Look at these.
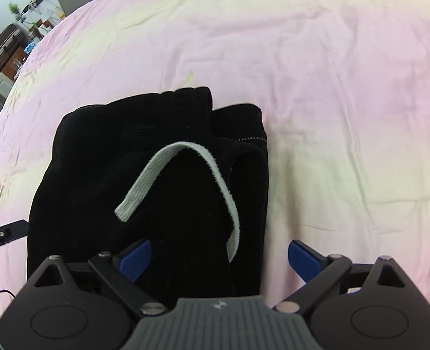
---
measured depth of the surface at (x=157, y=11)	0.458 metres.
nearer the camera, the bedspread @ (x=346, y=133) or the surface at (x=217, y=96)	The bedspread @ (x=346, y=133).
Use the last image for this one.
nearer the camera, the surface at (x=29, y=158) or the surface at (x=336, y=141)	The surface at (x=336, y=141).
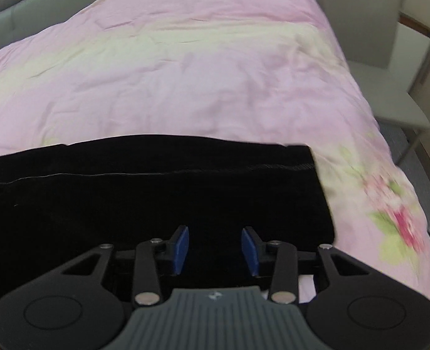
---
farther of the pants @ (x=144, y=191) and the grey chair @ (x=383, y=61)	The grey chair.
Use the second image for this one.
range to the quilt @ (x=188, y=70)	0.407 metres.
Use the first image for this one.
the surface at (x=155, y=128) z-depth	0.186 metres.
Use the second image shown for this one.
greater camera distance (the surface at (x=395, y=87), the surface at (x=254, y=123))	The surface at (x=395, y=87).
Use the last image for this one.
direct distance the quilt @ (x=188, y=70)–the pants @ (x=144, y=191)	0.264 metres.
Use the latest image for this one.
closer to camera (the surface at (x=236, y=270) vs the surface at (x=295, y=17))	The surface at (x=236, y=270).
